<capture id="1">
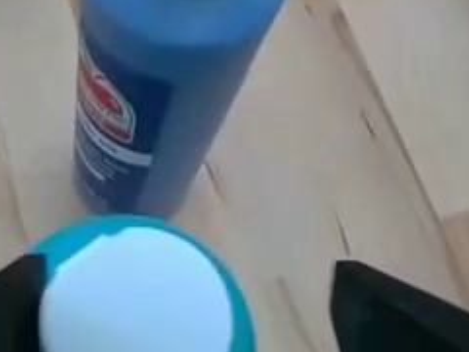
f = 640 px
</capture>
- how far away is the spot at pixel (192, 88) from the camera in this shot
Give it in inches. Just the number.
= 6.3
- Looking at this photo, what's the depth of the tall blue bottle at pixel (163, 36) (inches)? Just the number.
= 5.6
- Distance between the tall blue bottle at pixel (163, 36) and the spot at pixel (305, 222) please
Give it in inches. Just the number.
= 6.1
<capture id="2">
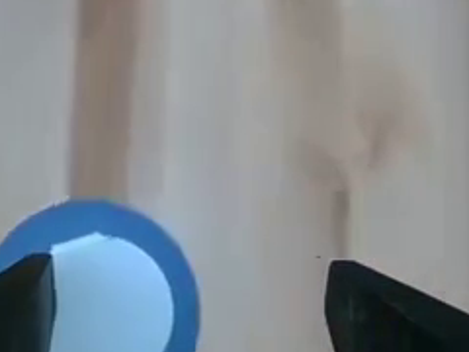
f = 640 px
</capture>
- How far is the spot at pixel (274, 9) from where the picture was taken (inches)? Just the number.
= 12.4
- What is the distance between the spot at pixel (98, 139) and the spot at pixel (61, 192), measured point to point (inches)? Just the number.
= 1.1
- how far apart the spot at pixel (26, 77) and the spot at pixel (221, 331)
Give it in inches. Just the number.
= 5.6
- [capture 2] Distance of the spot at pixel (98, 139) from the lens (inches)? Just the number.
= 11.0
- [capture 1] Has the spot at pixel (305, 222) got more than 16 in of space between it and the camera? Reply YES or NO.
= NO.
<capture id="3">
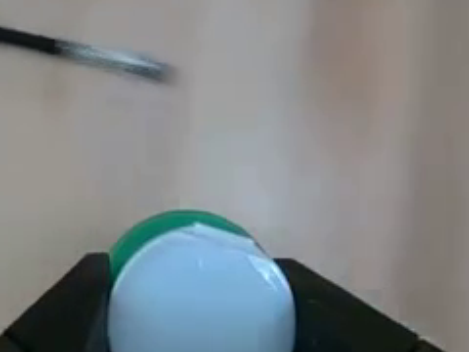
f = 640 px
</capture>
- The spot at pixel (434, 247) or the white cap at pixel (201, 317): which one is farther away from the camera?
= spot at pixel (434, 247)
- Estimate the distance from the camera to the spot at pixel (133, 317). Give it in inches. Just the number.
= 3.4
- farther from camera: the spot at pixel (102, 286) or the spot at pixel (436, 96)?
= spot at pixel (436, 96)
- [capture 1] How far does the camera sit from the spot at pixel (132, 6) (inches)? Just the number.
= 5.5
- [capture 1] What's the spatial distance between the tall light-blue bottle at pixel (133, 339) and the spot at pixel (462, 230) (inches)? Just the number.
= 9.4
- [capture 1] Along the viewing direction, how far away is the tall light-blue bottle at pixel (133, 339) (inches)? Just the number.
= 3.3
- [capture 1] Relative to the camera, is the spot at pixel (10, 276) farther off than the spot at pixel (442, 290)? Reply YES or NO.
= NO.
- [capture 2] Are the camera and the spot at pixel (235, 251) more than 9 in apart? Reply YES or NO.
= YES.
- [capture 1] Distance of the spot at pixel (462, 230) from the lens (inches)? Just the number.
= 11.7
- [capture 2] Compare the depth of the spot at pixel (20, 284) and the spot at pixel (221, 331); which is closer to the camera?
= spot at pixel (20, 284)
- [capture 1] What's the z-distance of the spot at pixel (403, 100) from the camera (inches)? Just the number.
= 12.4
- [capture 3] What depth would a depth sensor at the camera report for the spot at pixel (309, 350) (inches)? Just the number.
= 3.4
